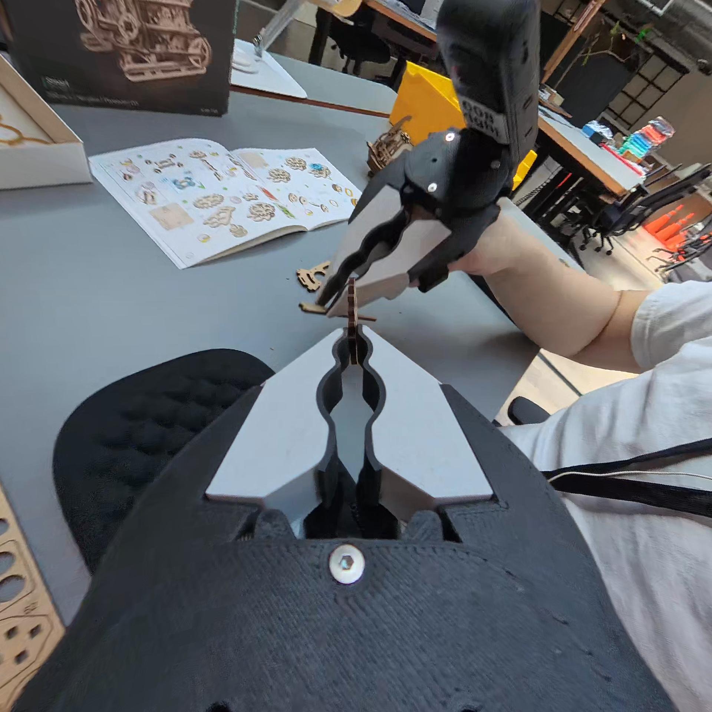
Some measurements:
Q: Tell me the distance from the camera to the wooden gear at (x=352, y=308). Give it in cm.
A: 14.7
Q: Please estimate how far the kit box at (x=127, y=50) lies from point (x=478, y=323). Give it in cm.
A: 47.3
Q: what is distance of point (x=701, y=10) to the camera
Give it in cm.
A: 438.7
Q: Let me know the depth of the kit box at (x=127, y=50). Give it in cm.
A: 28.7
Q: Quick one: depth of point (x=209, y=422) in cm?
A: 17.9
Q: Range to point (x=699, y=96) in cm?
A: 477.7
Q: Find the depth of point (x=373, y=315). Give it in cm.
A: 32.0
